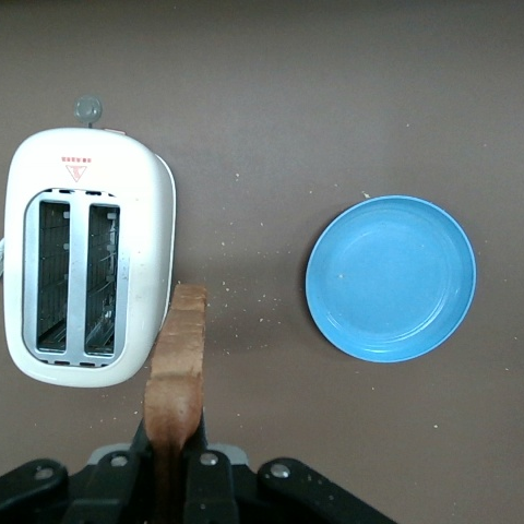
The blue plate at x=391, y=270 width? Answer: My estimate is 19.8 cm.
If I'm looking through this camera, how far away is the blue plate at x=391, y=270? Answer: I'd say 50.6 cm.
